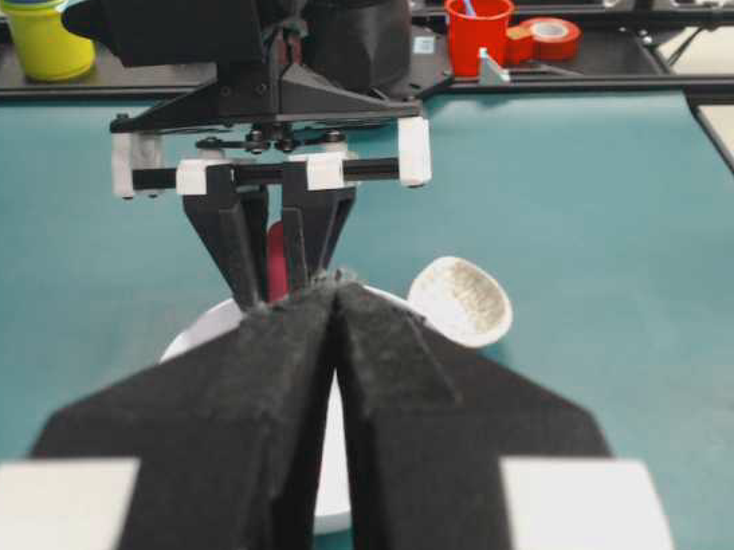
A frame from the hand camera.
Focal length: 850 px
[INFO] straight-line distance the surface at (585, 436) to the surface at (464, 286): 17.7 inches
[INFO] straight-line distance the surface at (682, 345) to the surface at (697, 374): 0.9 inches
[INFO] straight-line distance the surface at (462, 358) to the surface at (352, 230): 20.1 inches
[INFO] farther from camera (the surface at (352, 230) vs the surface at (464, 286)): the surface at (352, 230)
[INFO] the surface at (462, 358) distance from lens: 3.2 inches
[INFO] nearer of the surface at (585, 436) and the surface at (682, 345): the surface at (585, 436)
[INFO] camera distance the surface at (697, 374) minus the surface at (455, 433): 17.0 inches
